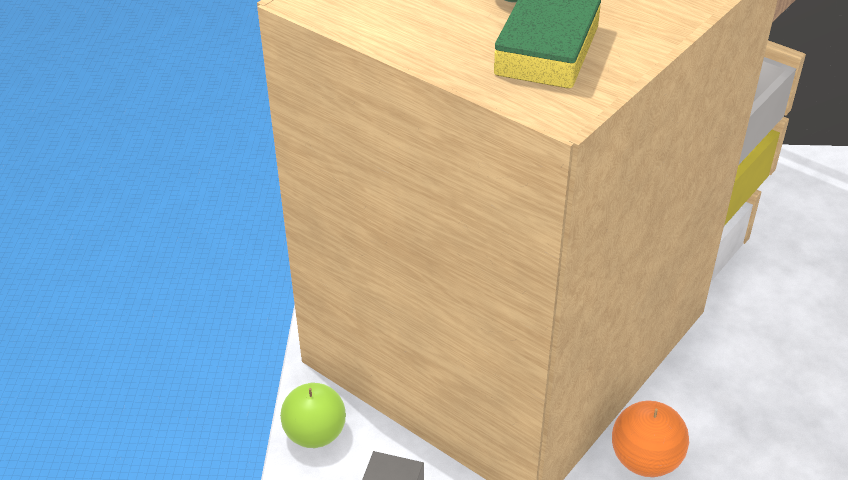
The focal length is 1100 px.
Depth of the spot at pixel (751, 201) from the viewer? 121.9 centimetres
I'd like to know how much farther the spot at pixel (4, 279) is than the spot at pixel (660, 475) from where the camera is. 115.0 centimetres
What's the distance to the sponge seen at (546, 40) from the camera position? 77.0 centimetres
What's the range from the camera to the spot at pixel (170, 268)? 218.2 centimetres
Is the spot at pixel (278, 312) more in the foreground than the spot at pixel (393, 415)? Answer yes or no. No
